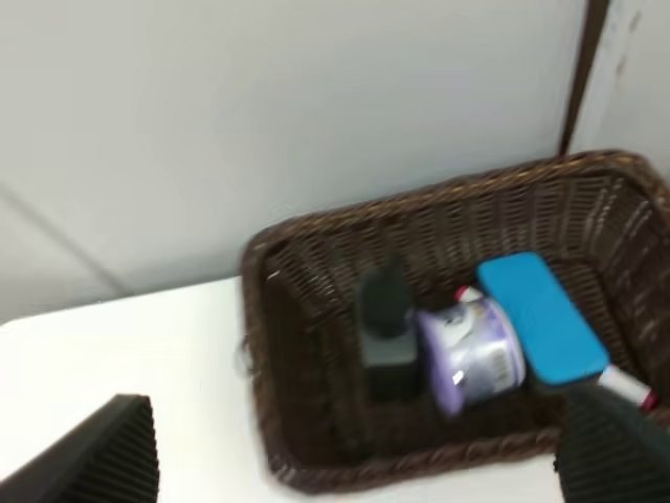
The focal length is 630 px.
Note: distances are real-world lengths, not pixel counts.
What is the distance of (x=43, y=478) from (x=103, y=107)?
14.84 inches

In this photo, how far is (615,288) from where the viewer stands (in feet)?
1.619

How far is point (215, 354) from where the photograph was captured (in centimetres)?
51.8

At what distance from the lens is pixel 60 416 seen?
1.699ft

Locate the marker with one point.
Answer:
[627,389]

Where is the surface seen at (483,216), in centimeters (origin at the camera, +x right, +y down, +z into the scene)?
(11.1, -2.9, 49.3)

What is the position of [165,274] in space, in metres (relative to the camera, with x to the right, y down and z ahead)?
(-0.165, 0.019, 0.602)

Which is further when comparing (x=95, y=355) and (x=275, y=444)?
(x=95, y=355)

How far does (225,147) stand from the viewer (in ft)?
1.555

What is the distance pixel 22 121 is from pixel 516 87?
1.133 feet

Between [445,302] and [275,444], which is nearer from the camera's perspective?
[275,444]

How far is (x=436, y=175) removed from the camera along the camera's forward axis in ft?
1.787

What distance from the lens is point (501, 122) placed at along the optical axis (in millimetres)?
502

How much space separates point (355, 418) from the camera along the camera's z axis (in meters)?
0.480

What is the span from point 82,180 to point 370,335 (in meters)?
0.244

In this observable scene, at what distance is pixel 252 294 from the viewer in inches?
18.05

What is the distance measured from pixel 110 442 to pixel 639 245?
0.447 metres
